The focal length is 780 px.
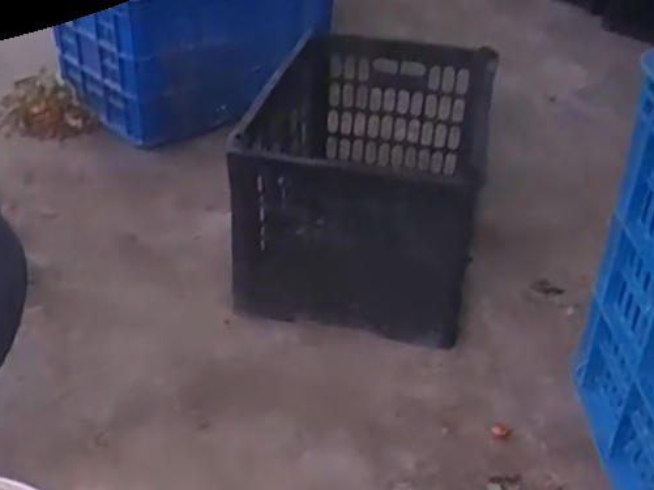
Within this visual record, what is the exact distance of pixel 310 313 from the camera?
1.172 meters

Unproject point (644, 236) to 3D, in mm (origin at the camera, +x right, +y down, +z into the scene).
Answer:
(230, -6, 560)

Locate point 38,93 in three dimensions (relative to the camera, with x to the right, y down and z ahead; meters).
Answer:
(-0.607, -0.320, 1.673)

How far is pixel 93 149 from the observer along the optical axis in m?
1.605

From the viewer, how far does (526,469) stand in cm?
100.4

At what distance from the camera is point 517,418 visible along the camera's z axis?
1077mm

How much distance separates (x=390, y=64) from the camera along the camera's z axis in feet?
4.536

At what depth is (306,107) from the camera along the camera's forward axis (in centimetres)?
145.5

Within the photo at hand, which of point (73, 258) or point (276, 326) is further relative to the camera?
point (73, 258)

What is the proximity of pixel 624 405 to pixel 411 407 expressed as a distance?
484 mm

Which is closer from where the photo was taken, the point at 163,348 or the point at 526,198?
the point at 163,348

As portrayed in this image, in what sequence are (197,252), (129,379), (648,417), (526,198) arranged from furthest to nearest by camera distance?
(526,198) > (197,252) > (129,379) > (648,417)

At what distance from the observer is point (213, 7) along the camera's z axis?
1.519m

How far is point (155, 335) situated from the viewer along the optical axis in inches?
45.74

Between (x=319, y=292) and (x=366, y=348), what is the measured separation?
108 mm

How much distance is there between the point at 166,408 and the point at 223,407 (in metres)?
0.076

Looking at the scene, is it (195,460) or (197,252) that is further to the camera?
(197,252)

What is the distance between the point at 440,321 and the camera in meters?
1.141

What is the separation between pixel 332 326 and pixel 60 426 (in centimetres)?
39.7

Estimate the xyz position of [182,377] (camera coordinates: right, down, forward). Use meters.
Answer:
(-0.200, 0.183, 1.090)

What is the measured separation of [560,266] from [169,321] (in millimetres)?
619

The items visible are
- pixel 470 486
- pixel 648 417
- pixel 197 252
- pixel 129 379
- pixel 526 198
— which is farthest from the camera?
pixel 526 198

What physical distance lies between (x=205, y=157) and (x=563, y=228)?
724 mm
